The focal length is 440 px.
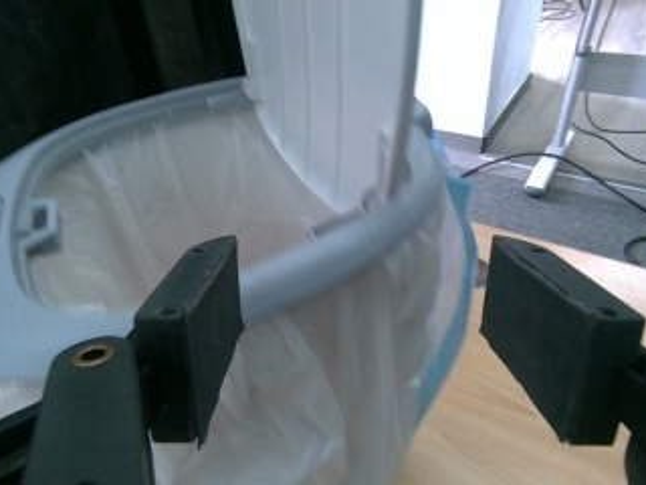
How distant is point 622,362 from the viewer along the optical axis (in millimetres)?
65

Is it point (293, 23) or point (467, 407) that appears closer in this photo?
point (293, 23)

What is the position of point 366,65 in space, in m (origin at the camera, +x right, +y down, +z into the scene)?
(0.015, -0.060, 0.150)

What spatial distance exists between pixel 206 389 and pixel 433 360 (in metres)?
0.163

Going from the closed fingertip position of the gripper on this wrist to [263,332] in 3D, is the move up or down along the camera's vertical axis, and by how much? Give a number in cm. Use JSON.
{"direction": "down", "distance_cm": 2.2}

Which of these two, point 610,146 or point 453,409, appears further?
point 610,146

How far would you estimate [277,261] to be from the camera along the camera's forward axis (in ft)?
0.459

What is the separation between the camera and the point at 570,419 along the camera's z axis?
0.069m

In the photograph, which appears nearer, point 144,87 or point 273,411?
point 273,411

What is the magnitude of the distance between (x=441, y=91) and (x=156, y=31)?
108.1 centimetres

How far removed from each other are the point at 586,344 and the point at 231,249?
64mm

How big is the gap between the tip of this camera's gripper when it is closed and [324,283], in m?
0.031

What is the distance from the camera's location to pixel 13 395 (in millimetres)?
112

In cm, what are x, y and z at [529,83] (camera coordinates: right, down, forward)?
(105.7, -80.9, 222.5)

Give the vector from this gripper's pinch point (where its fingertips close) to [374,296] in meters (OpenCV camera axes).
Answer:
(0.009, 0.013, 0.045)

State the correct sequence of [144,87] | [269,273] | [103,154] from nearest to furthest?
[269,273] → [103,154] → [144,87]

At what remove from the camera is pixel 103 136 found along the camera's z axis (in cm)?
25.8

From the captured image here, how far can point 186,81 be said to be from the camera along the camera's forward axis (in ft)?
5.345

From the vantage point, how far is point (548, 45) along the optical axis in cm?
255.4

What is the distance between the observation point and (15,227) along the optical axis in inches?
6.78

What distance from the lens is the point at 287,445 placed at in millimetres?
175

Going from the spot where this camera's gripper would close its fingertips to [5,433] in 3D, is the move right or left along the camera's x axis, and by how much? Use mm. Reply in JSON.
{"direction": "left", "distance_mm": 52}

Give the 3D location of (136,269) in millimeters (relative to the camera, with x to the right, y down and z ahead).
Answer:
(-117, 17, 276)

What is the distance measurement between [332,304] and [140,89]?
5.263 feet

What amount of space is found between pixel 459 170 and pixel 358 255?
1.719 metres

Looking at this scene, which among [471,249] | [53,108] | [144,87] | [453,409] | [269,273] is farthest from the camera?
[144,87]
